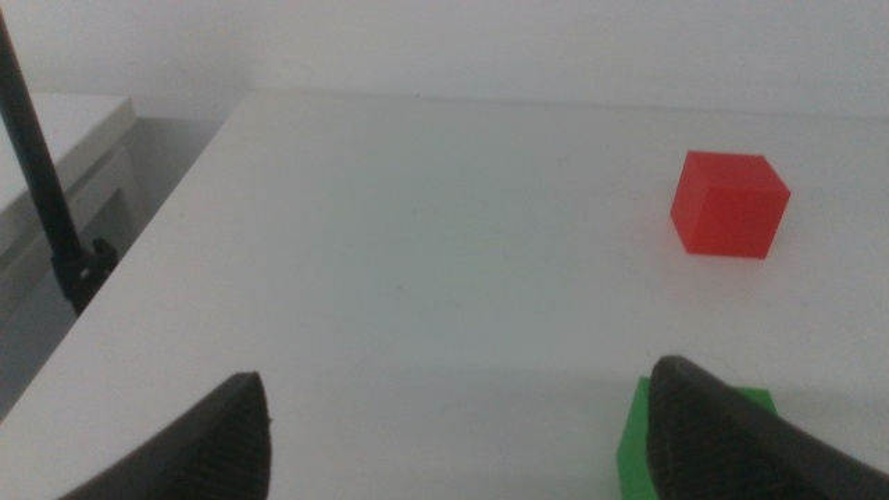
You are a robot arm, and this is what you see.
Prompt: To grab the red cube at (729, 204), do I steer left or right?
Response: right

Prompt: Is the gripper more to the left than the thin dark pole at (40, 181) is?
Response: No

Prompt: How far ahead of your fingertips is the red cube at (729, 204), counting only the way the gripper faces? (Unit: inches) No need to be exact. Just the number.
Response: 11

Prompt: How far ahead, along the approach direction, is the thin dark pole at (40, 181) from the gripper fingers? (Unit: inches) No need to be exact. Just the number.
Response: 12

